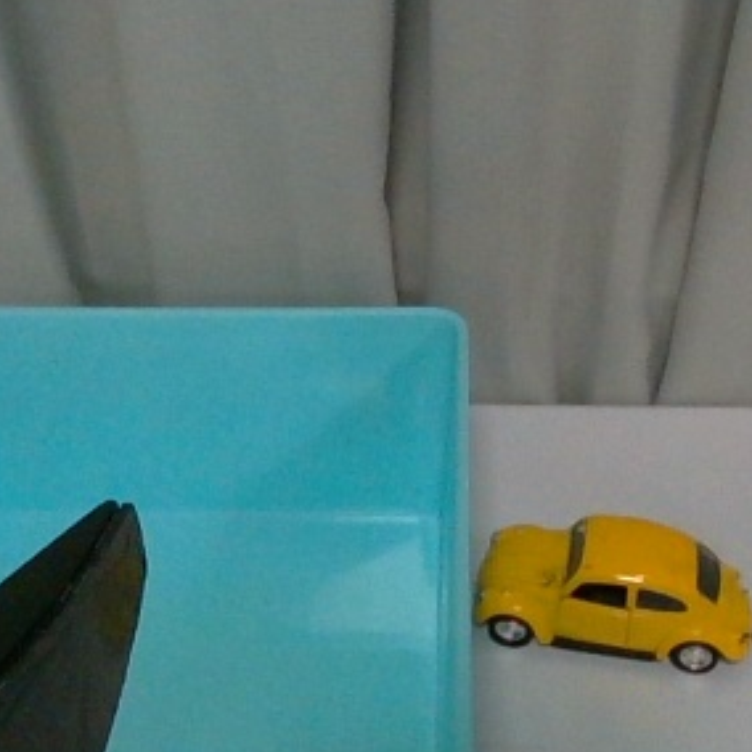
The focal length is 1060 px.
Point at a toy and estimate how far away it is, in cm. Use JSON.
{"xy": [607, 583], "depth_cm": 38.6}
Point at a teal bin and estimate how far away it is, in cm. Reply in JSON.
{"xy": [284, 446], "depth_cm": 44.3}
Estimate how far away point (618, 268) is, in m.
0.484
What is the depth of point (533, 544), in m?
0.413
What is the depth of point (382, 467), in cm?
44.9
